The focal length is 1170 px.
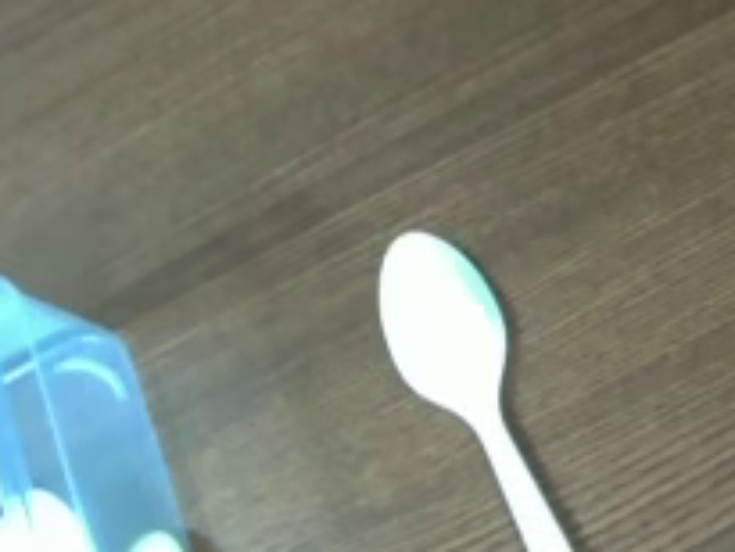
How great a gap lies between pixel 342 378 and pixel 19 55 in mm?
195

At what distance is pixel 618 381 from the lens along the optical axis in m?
0.351

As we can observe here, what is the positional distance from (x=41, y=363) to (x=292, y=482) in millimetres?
101

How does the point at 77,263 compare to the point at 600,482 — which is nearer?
the point at 600,482

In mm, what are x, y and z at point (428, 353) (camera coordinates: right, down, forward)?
(20, 24, 372)

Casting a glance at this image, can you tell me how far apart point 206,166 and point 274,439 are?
10.2 centimetres

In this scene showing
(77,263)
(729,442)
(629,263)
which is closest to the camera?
(729,442)

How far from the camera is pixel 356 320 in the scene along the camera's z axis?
0.387m

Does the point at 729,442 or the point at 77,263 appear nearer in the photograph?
the point at 729,442

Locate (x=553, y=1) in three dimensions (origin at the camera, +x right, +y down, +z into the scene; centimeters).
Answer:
(6.5, -9.4, 38.9)

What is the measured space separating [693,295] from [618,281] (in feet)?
0.077

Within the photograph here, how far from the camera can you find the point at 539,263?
14.51 inches

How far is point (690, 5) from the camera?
37.1cm

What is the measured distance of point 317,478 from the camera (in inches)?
14.90

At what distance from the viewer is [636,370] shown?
1.147 ft

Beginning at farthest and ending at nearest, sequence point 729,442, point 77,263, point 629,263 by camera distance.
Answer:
point 77,263
point 629,263
point 729,442

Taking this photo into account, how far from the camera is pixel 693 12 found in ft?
1.216

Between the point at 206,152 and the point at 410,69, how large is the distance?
0.264 ft

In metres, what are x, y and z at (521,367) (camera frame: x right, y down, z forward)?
(0.049, 0.028, 0.363)

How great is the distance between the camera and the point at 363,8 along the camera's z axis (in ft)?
1.365

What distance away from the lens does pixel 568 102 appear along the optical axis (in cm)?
37.9

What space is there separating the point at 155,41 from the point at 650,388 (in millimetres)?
228

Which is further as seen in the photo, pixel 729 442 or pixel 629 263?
pixel 629 263
